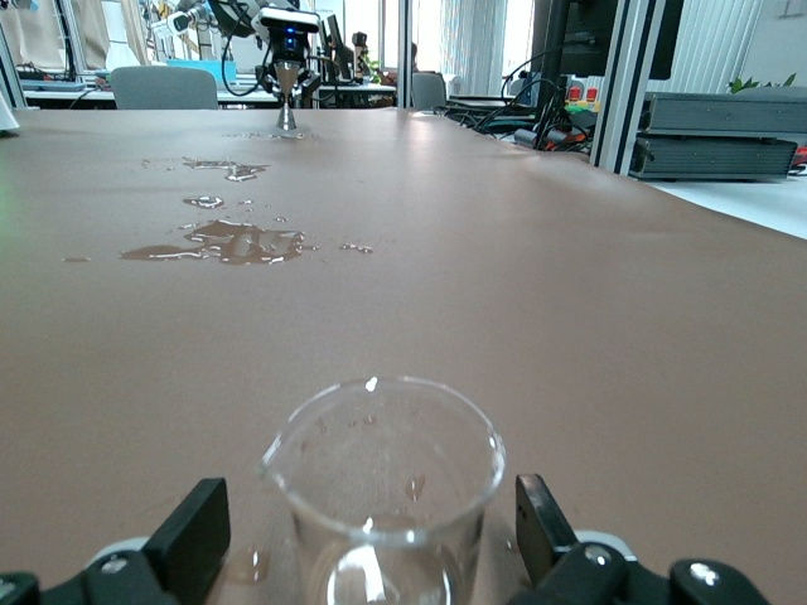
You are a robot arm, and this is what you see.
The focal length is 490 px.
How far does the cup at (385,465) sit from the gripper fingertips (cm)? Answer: 2.0 centimeters
